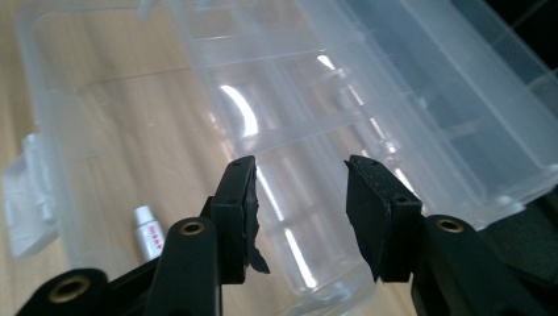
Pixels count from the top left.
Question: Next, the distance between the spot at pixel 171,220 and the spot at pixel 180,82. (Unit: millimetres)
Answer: 174 mm

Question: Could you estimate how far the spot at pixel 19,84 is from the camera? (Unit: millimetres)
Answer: 300 mm

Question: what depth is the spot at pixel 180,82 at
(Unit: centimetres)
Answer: 35.5 cm

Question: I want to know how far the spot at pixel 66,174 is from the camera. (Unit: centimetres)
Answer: 27.3 cm

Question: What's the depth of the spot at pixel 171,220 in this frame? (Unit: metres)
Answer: 0.280 m

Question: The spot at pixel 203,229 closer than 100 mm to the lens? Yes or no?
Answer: Yes

